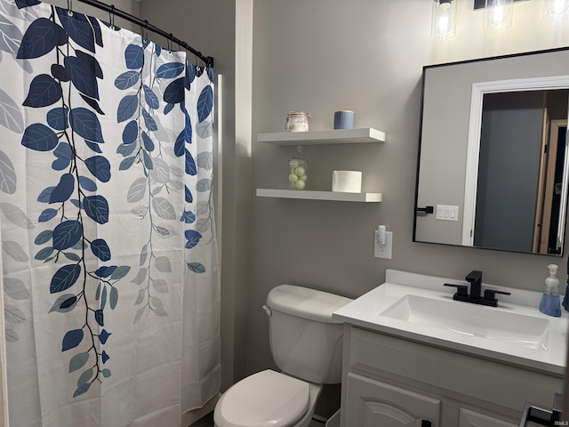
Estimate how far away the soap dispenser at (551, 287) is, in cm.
140.9
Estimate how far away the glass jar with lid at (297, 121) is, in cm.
190.9
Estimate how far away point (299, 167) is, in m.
1.981
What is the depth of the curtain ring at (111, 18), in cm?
158.0
